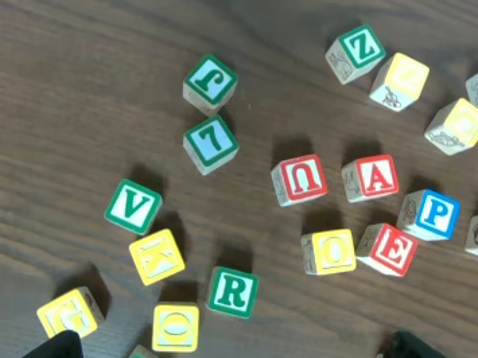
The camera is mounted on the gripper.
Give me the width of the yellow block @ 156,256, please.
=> 3.2 cm
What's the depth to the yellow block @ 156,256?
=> 29.7 cm
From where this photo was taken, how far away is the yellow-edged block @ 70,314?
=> 28.5 cm
